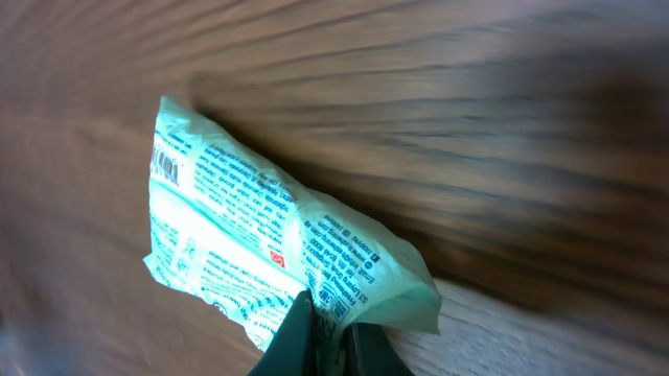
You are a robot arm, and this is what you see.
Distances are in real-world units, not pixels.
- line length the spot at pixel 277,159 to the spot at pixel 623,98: 100 millimetres
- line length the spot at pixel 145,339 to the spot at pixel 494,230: 229 millimetres
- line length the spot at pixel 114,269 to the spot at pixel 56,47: 143 millimetres
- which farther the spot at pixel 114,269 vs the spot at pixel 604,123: the spot at pixel 114,269
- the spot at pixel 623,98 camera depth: 72 millimetres
